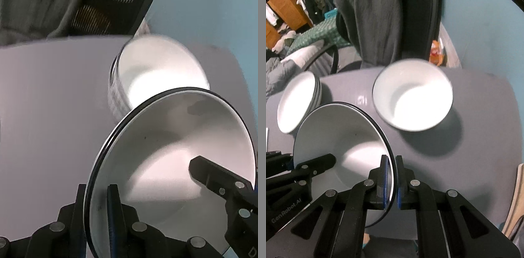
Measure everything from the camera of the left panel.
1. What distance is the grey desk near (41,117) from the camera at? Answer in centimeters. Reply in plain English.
The grey desk near (41,117) lies at roughly 19.9 centimetres from the camera.
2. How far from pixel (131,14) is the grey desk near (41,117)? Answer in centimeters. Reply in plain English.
The segment joining the grey desk near (41,117) and pixel (131,14) has a length of 24.5 centimetres.
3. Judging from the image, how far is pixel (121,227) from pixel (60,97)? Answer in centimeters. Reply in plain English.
The segment joining pixel (121,227) and pixel (60,97) has a length of 17.5 centimetres.
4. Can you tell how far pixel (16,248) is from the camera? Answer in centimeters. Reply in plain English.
From the viewpoint of this photo, pixel (16,248) is 5.5 centimetres away.
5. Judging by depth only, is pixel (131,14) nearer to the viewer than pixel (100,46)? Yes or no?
no
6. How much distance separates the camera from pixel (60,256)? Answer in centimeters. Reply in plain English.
From where the picture was taken, pixel (60,256) is about 5.8 centimetres away.
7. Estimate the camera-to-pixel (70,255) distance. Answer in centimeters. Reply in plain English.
From where the picture was taken, pixel (70,255) is about 5.8 centimetres away.
